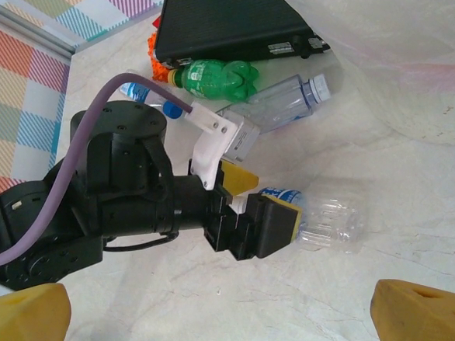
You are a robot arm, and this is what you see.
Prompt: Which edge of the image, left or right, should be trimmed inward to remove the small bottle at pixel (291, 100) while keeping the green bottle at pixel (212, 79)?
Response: right

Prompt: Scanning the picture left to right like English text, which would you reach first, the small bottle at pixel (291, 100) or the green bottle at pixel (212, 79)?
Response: the green bottle

